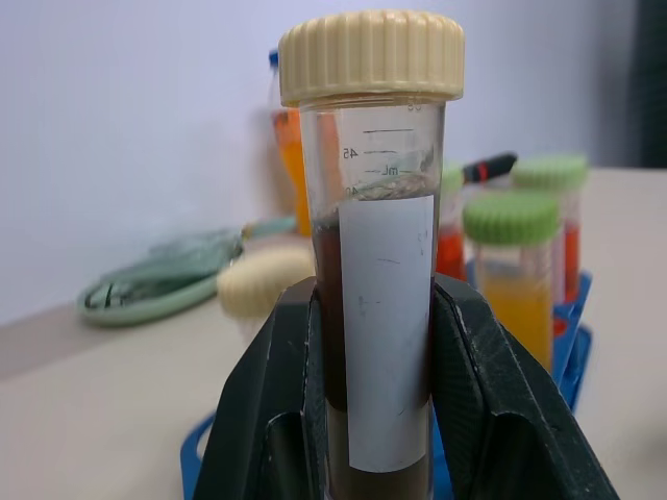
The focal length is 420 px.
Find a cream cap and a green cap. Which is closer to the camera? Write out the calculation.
Cream cap: at (367, 51), depth ≈ 6.3 cm
Green cap: at (515, 218), depth ≈ 14.8 cm
Compare the depths: 6.3 < 14.8
Closer: cream cap
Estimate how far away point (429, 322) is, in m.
0.082
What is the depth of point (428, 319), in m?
0.081
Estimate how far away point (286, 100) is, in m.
0.074
